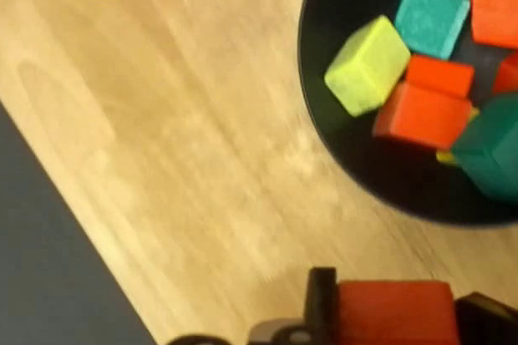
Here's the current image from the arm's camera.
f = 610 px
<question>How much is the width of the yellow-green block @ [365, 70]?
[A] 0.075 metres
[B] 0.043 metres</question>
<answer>[B]</answer>
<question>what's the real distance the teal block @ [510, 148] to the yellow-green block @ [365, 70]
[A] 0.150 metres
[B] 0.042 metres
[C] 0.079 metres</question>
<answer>[C]</answer>
